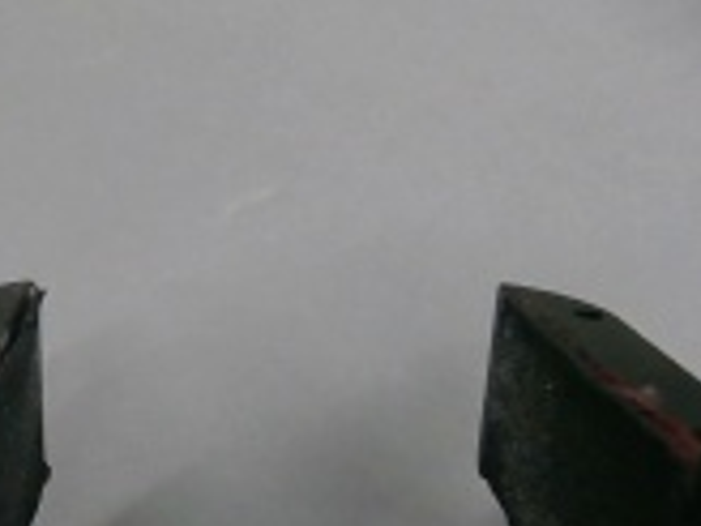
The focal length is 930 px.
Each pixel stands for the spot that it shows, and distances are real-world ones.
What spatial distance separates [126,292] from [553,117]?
75 millimetres

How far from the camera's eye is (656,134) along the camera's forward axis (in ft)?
0.520

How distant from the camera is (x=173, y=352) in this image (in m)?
0.126

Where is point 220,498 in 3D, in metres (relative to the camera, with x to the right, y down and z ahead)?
(-0.016, 0.029, 0.114)

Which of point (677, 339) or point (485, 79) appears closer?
point (677, 339)

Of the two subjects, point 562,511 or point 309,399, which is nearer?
point 562,511

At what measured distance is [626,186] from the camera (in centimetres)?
15.1

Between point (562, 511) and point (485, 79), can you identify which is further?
point (485, 79)

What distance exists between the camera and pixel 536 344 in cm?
9.1

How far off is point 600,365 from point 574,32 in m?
0.103

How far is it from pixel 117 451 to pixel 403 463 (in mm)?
36

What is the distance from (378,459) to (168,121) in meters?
0.068

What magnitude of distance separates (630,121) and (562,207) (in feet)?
0.075

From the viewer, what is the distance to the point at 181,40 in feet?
0.542

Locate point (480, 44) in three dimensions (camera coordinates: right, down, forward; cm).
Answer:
(2.1, -3.8, 16.9)

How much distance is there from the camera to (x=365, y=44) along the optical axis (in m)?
0.167

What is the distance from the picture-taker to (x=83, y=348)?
125 millimetres

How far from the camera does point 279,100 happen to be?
15.7cm

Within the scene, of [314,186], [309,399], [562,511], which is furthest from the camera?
[314,186]

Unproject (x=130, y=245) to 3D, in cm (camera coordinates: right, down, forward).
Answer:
(-3.3, -0.3, 13.6)

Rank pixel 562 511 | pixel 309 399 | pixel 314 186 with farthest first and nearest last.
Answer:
1. pixel 314 186
2. pixel 309 399
3. pixel 562 511

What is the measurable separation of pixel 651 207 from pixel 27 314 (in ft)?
0.320

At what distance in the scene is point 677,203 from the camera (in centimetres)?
15.0
